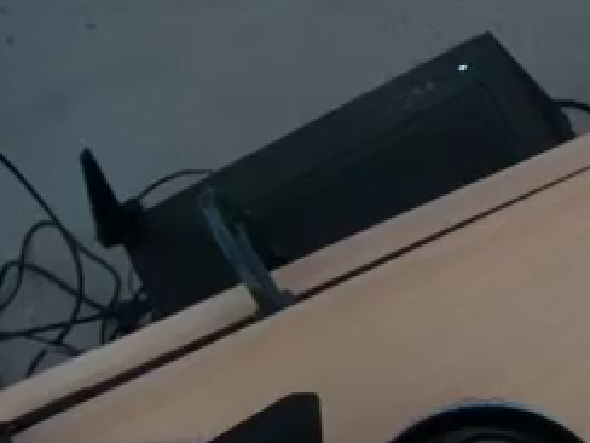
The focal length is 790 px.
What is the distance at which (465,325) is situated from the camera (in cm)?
29.4

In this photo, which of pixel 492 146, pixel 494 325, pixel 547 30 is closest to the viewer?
pixel 494 325

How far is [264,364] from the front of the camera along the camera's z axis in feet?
1.005

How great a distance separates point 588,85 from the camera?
4.240 feet

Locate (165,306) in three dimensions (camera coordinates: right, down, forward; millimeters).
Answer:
(-123, 86, 829)

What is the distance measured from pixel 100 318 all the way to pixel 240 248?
3.233ft

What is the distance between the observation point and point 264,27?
143.6cm

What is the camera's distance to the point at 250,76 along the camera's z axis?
1422mm

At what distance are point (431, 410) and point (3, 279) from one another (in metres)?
1.251

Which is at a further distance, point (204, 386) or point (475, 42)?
point (475, 42)

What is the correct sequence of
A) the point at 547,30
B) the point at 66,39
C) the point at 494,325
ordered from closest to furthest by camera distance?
the point at 494,325, the point at 547,30, the point at 66,39

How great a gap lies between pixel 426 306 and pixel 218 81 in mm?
1176

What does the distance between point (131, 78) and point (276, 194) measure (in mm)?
717

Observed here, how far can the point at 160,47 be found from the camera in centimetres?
146.6

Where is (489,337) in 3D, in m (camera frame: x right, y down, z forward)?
(0.074, 0.044, 0.291)

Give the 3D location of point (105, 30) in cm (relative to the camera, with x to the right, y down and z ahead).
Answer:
(-30.8, -32.1, 149.4)

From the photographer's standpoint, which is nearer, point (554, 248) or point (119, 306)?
point (554, 248)

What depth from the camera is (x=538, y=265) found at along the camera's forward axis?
294 mm

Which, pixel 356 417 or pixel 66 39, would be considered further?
pixel 66 39

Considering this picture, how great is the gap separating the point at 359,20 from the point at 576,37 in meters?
0.376

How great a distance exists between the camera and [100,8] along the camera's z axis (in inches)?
59.25

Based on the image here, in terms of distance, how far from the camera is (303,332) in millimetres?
306

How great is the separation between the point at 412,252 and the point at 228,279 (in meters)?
0.513
